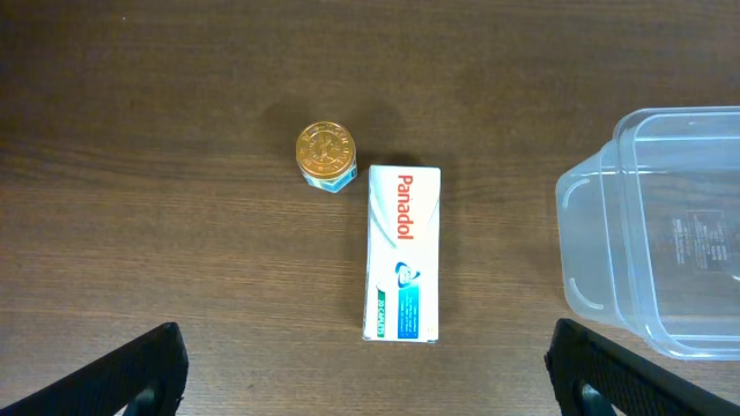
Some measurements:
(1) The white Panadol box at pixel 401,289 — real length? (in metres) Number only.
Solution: 0.119
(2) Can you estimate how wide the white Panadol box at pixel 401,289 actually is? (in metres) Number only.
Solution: 0.048
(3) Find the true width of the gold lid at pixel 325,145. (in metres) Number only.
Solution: 0.038
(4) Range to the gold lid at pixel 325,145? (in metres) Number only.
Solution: 0.249
